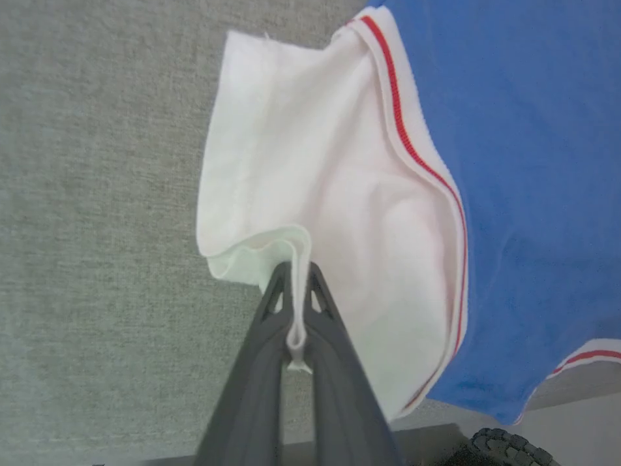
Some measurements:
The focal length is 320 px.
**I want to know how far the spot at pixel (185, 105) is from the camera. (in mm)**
106 millimetres

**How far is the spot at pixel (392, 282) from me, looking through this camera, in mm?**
128 millimetres

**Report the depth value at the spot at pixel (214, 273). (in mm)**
112 millimetres

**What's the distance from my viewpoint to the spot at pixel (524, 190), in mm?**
157 millimetres

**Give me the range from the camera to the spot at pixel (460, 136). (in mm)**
143 millimetres

